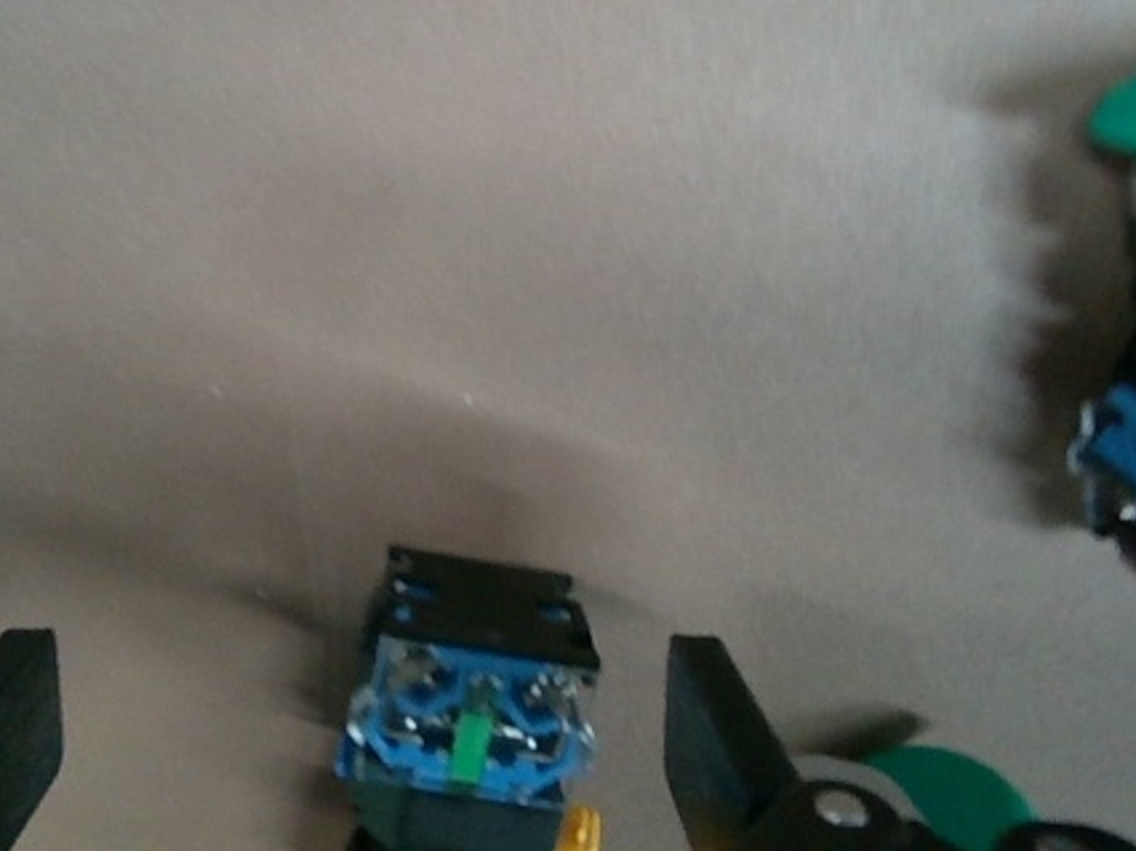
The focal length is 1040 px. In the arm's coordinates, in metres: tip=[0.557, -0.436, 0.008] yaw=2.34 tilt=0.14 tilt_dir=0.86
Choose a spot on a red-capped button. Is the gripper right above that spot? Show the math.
Red-capped button: pixel (470, 708)
Where the gripper would land: (364, 698)
Error right in the picture ≈ 0.015 m
Error up in the picture ≈ 0.009 m
Picture right, in the arm's axes = (cos(yaw), sin(yaw)) = (cos(2.34), sin(2.34)) = (-0.696, 0.718)
Picture up, in the arm's axes = (-sin(yaw), cos(yaw)) = (-0.718, -0.696)
Move = error right * picture right + error up * picture up = 0.015 * (-0.696, 0.718) + 0.009 * (-0.718, -0.696) = (-0.017, 0.005) m
Goal = tip + move = (0.557, -0.436) + (-0.017, 0.005) = (0.540, -0.431) m
Length of the move = sqrt((-0.017)^2 + 0.005^2) = 0.018 m
Lined up (within 0.02 m)? 0.018 < 0.02, so yes
